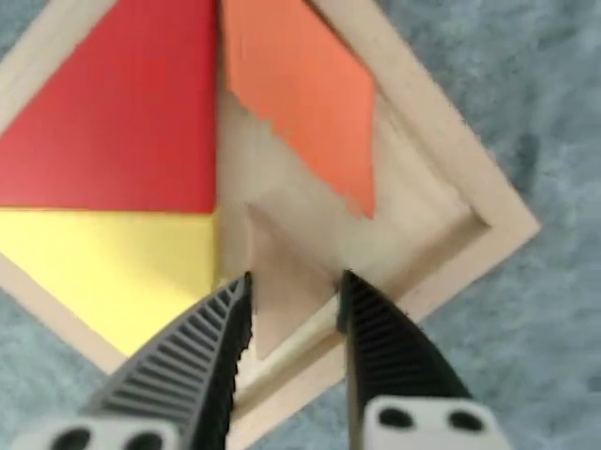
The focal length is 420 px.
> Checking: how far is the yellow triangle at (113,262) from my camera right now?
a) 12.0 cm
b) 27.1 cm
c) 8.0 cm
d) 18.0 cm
a) 12.0 cm
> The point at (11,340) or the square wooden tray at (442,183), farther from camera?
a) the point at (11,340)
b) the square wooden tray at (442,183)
a) the point at (11,340)
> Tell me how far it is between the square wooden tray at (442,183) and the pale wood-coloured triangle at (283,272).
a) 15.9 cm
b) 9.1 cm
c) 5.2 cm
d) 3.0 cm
c) 5.2 cm
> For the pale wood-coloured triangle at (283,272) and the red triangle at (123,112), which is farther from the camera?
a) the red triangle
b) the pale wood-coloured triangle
b) the pale wood-coloured triangle
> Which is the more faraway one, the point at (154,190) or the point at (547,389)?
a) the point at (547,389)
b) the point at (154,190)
a) the point at (547,389)
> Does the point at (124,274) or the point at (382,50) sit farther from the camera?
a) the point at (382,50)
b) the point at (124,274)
b) the point at (124,274)
